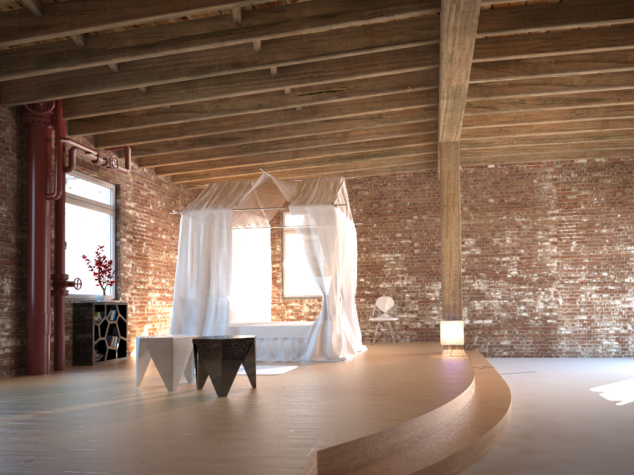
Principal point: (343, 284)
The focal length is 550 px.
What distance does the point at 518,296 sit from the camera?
1034cm

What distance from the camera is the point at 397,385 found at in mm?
5066

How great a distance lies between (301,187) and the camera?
319 inches

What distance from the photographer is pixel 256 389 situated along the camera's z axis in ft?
16.2

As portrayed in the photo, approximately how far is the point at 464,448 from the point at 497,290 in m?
7.31

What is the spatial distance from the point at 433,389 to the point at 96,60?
453cm

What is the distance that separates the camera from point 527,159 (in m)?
10.3

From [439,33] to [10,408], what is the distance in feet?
16.6

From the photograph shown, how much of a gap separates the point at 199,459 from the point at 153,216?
756cm

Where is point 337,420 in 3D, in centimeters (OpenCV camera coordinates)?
(-4, 90, 359)

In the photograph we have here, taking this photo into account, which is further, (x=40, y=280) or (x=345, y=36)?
(x=40, y=280)

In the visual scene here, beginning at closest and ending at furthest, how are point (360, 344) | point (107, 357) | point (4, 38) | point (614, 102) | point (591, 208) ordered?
point (4, 38), point (614, 102), point (107, 357), point (360, 344), point (591, 208)

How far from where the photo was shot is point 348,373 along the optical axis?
597cm

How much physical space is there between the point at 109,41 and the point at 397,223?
6.47 m

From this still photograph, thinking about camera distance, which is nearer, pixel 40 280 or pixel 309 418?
pixel 309 418

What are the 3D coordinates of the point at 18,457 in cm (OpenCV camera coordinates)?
(-169, 90, 284)

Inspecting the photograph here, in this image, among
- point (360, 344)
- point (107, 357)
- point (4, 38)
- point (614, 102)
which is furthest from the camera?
point (360, 344)

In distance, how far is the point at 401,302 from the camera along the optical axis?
10.7 meters

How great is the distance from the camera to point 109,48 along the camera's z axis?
5339 mm

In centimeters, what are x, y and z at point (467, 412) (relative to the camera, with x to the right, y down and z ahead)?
(104, 107, 459)

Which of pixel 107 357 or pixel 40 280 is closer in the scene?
pixel 40 280

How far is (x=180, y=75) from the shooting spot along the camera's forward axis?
5841 millimetres

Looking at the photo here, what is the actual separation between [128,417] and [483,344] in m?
7.80
